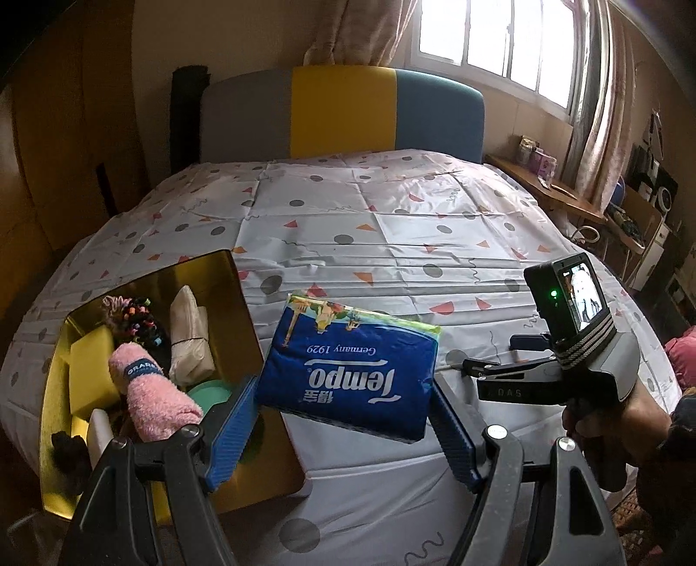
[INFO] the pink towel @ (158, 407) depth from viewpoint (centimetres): 13.7
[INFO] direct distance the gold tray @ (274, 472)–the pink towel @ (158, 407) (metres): 0.103
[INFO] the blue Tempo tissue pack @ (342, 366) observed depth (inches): 4.2
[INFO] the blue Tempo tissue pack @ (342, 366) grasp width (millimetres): 70
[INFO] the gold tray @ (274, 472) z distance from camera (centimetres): 17.8
